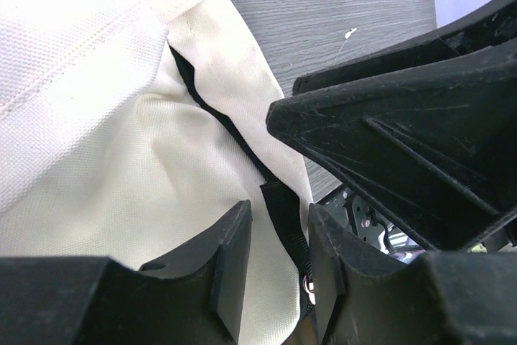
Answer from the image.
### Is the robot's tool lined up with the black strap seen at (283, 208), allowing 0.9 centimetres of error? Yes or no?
no

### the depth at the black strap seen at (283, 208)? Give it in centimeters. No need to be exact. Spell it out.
seventeen centimetres

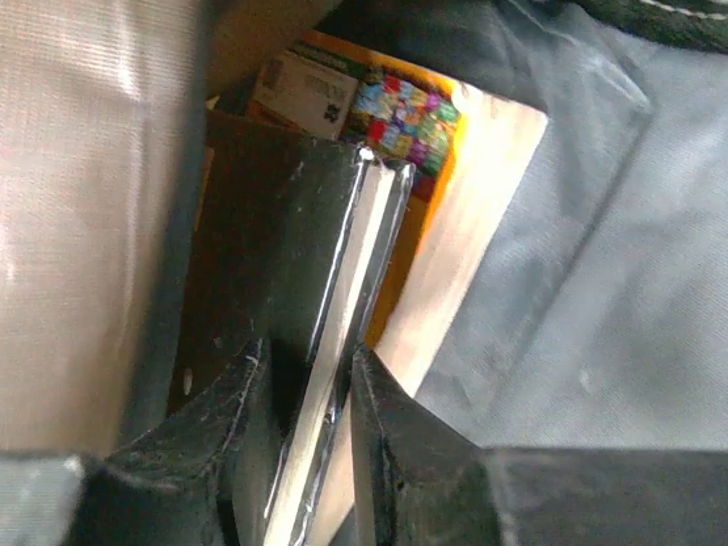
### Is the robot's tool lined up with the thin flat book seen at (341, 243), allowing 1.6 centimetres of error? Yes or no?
no

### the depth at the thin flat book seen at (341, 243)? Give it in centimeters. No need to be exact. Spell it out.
twelve centimetres

